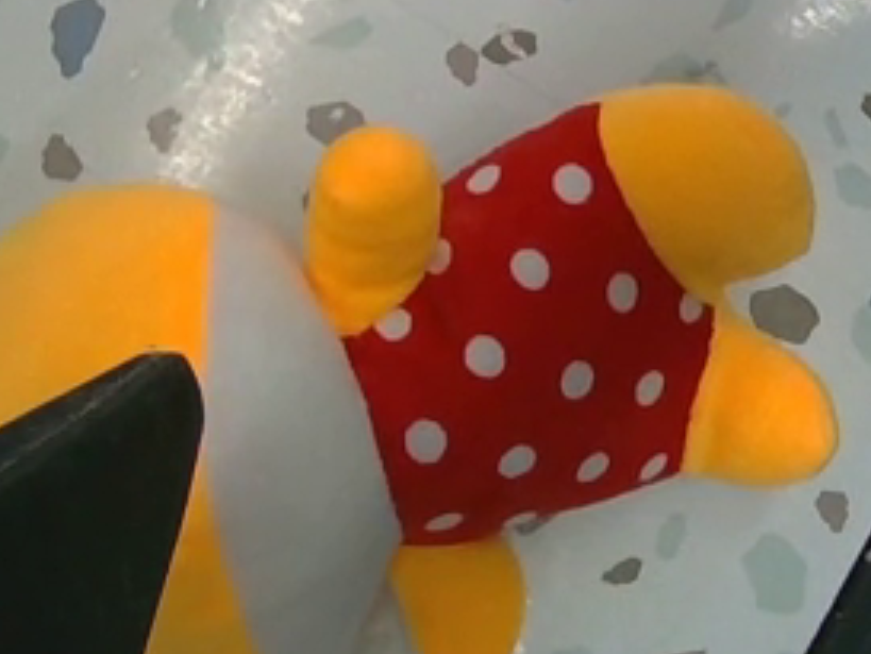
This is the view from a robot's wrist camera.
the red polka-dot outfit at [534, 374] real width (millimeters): 64
